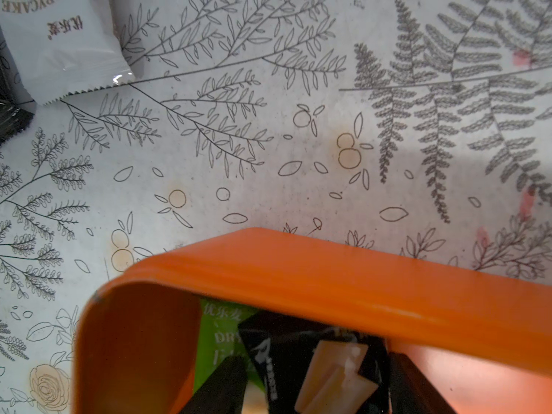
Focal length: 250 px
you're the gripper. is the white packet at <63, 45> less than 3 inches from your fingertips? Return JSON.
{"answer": false}
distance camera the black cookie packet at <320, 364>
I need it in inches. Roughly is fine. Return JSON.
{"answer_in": 3}
